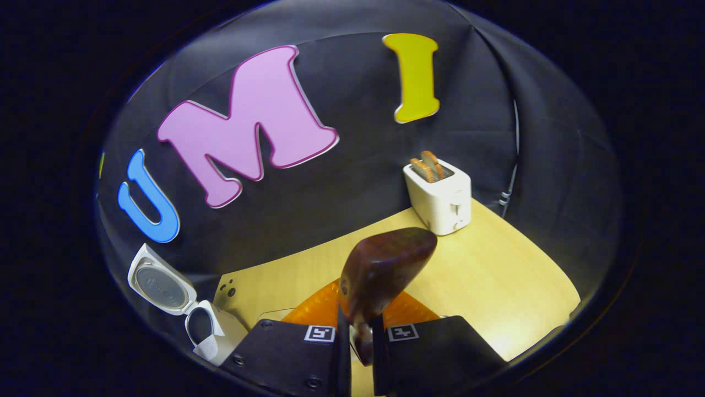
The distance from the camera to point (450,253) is 39 cm.
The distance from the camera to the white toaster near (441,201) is 37 cm.
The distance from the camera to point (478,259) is 33 cm.
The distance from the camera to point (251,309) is 41 cm.
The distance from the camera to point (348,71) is 27 cm.
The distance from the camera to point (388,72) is 29 cm.
